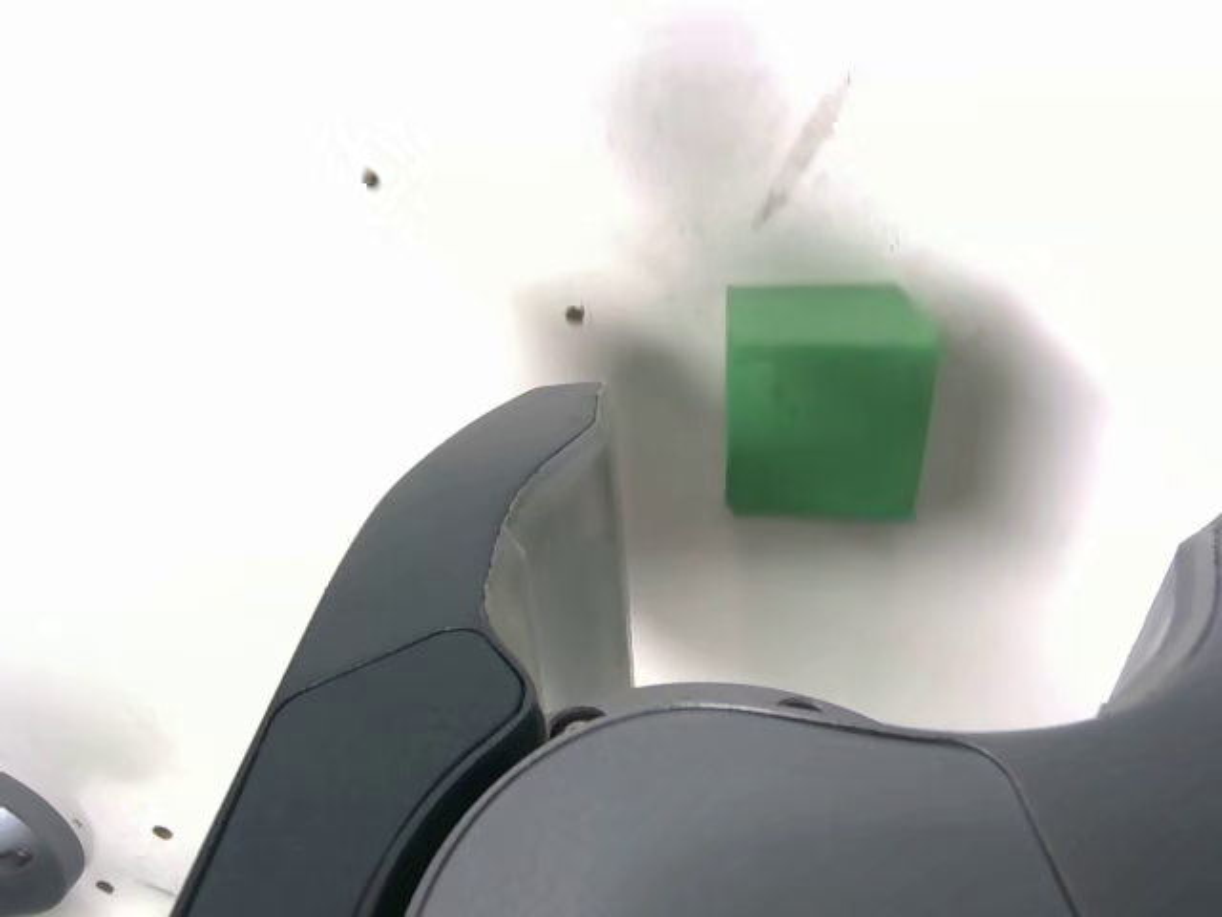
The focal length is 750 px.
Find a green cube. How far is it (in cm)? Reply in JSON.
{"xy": [829, 363], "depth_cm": 14.2}
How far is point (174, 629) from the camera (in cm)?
26.0
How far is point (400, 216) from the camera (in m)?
0.179
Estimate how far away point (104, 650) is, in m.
0.270
